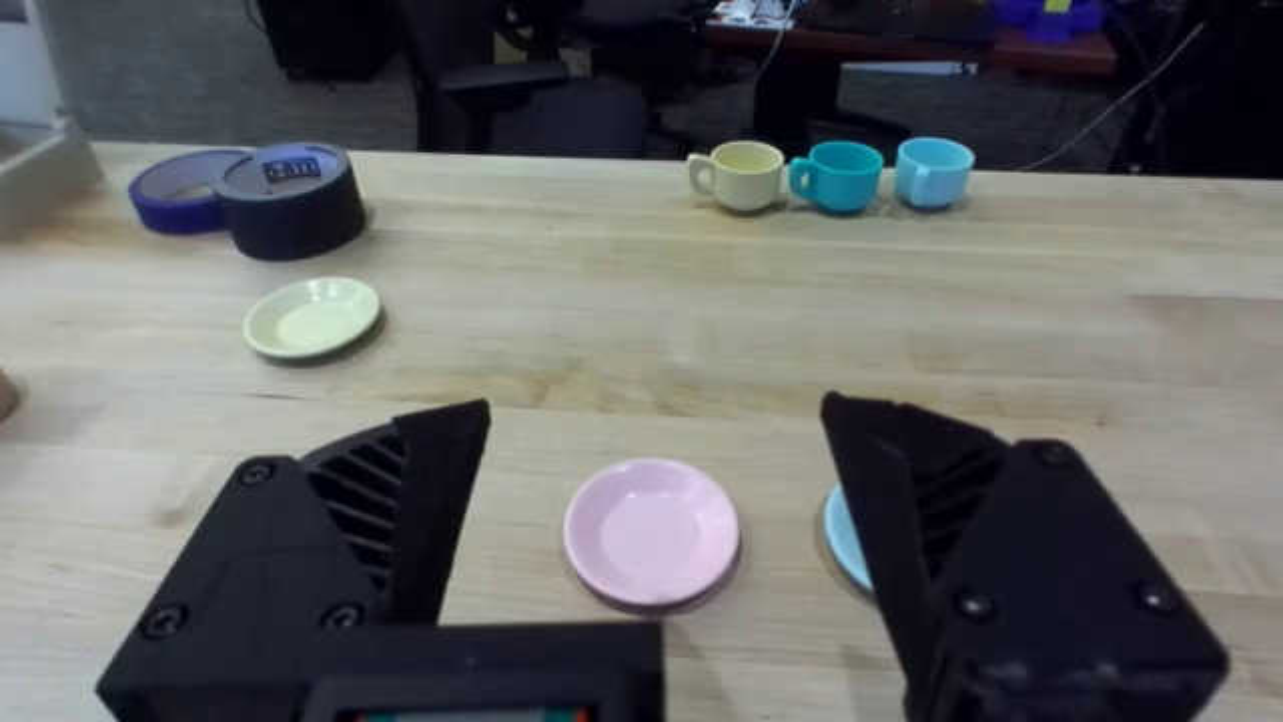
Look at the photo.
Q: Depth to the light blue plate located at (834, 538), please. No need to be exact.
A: 0.33 metres
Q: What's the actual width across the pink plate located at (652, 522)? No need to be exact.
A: 0.08 metres
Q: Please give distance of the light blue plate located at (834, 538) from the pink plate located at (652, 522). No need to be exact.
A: 0.08 metres
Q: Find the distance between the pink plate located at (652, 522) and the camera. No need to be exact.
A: 0.34 metres
